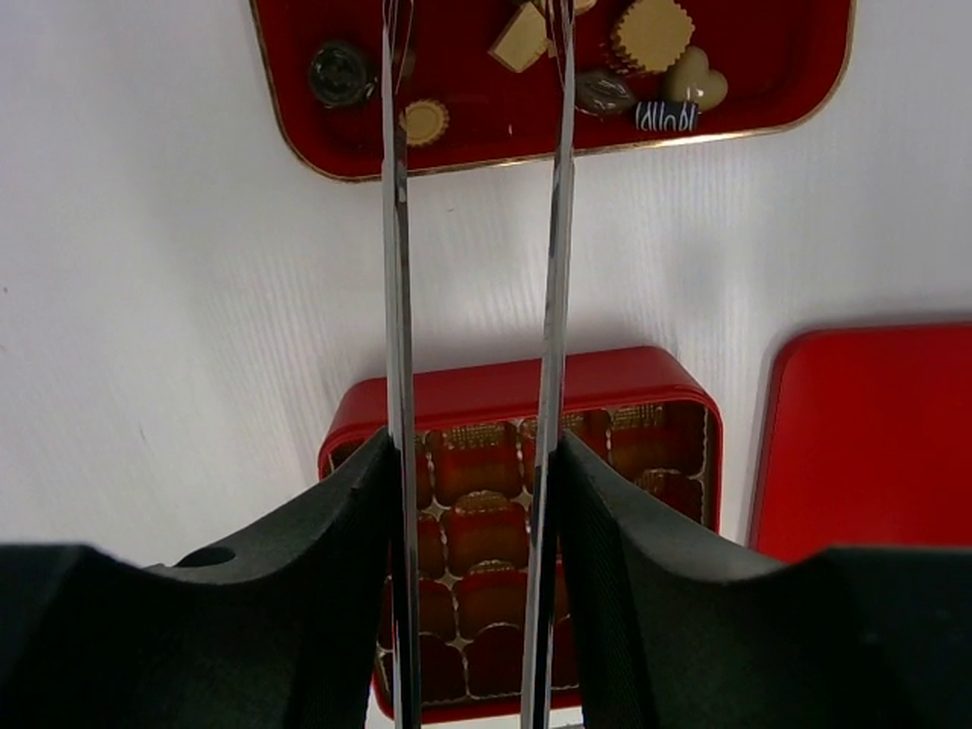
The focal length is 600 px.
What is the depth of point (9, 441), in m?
0.32
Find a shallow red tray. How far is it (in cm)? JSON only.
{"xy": [781, 52], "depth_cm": 25.9}
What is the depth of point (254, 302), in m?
0.29
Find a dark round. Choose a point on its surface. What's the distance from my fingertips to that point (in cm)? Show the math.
Where the fingertips would meet: at (474, 441), depth ≈ 14.9 cm
Dark round: at (342, 76), depth ≈ 24.3 cm
Forward = object depth − fingertip depth = 24.3 − 14.9 = 9.4 cm
Right of the fingertips ≈ -5.6 cm
Down from the fingertips ≈ -13.8 cm
Distance = √(forward² + right² + down²) = √(9.4² + (-5.6)² + (-13.8)²) = 17.6 cm
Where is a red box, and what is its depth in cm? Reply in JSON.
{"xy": [632, 401], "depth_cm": 25.7}
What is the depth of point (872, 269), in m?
0.30
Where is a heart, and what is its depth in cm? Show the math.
Pixel: (693, 82)
Opposite edges: (674, 65), (714, 105)
Apparent size = √((714 − 674)² + (105 − 65)²) = 57 px
Real size ≈ 2.4 cm
Distance = focal length × real size / apparent size = 600 × 2.4 / 57 = 25.3 cm
